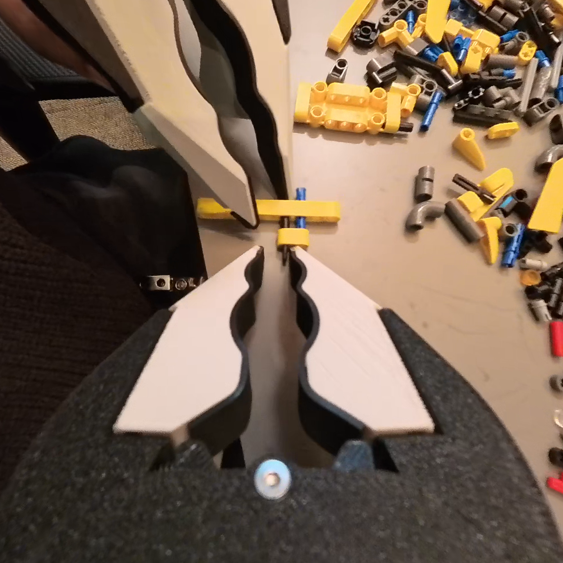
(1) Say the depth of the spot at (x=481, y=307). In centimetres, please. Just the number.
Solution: 15.4
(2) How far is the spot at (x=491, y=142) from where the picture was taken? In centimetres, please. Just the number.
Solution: 17.5
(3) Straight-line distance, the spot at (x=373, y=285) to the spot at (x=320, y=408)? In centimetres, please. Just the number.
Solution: 9.6
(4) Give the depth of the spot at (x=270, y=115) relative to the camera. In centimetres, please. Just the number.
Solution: 13.3
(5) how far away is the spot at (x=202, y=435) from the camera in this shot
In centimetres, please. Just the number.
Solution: 6.6
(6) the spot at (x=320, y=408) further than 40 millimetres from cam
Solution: Yes
